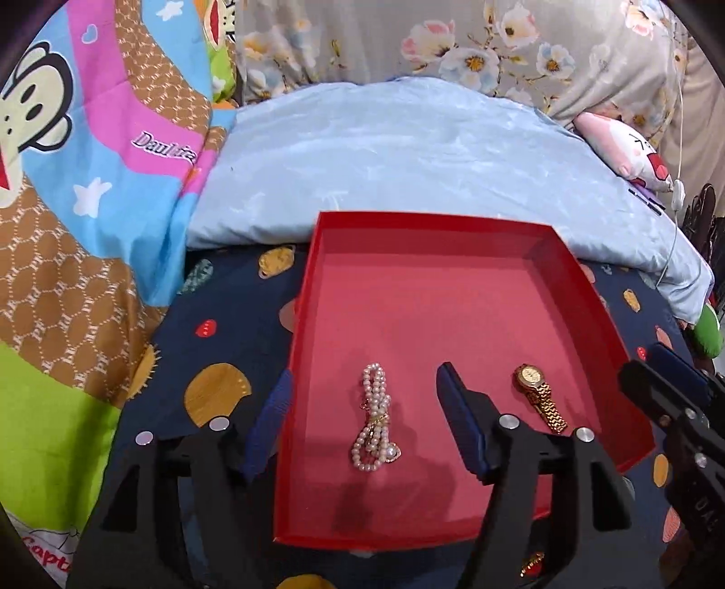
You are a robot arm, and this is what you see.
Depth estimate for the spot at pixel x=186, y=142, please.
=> 305 mm
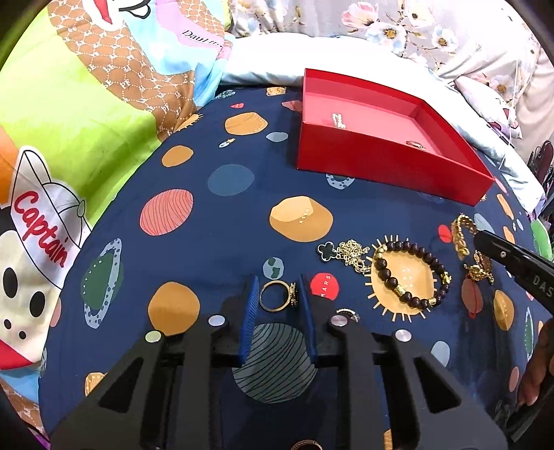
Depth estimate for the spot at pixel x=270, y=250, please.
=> 143 mm
